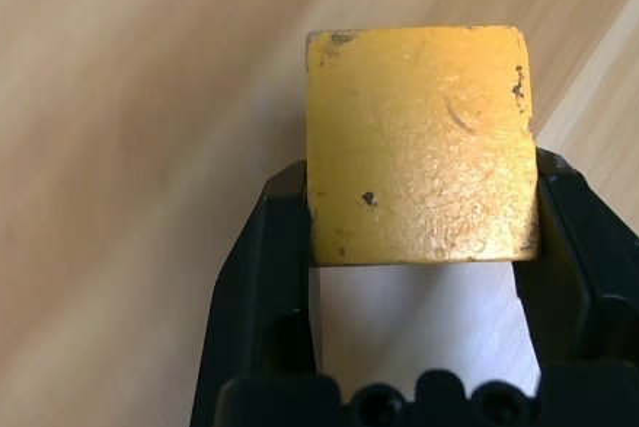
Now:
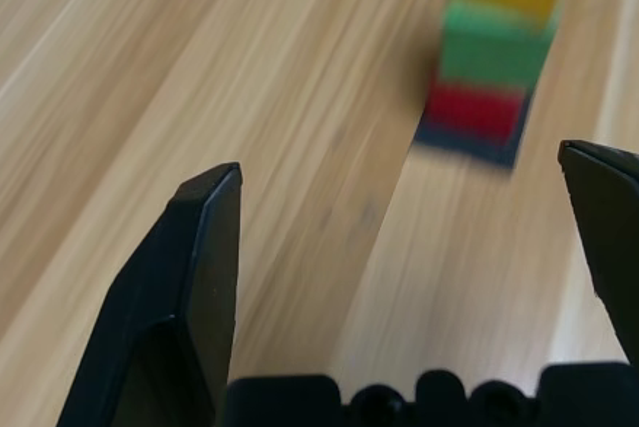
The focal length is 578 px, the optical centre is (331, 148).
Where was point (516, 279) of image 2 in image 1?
hidden
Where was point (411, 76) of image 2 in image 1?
out of view
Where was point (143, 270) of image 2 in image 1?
on the gripper
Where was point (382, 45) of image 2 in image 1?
out of view
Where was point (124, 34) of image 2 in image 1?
out of view
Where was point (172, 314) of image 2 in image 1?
on the gripper
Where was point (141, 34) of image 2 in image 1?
out of view
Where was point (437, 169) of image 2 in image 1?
out of view
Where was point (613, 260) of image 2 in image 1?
on the gripper
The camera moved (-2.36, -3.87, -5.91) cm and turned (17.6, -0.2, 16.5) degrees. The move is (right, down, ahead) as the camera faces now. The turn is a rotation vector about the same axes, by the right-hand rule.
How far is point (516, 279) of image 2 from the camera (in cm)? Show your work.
Match in image 1: hidden, so can't triangulate
Depth ≈ 23.5 cm
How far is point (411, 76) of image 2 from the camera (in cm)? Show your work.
Match in image 1: out of view, so can't triangulate
Depth ≈ 29.3 cm
